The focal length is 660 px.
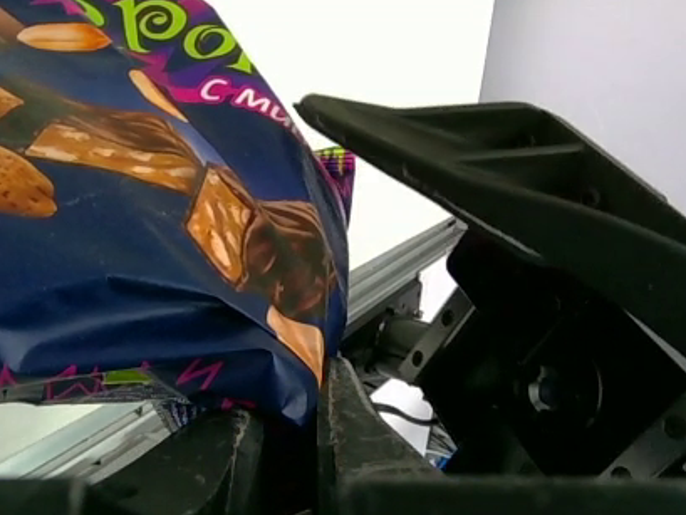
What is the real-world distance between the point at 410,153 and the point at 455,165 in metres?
0.01

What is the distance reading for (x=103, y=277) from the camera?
0.10 metres

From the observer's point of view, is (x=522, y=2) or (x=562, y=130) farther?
(x=522, y=2)

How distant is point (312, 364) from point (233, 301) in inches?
0.72

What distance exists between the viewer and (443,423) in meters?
0.22

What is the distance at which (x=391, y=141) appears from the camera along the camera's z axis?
0.16 meters

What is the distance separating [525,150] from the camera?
180mm

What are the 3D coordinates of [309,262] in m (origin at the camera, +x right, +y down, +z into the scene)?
(-0.006, 0.001, 0.125)

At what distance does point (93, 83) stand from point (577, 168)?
0.12 m

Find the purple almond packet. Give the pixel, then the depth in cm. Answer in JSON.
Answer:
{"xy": [54, 223], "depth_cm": 10.2}

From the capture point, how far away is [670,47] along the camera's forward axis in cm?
72.0

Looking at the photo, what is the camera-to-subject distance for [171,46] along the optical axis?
0.15 m

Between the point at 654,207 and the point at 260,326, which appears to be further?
the point at 654,207

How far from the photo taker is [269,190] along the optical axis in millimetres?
132

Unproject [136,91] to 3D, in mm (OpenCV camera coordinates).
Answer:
(-43, -34, 137)

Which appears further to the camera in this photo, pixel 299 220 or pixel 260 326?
pixel 299 220

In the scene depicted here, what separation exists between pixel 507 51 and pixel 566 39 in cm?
6.6

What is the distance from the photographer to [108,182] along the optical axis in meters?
0.11
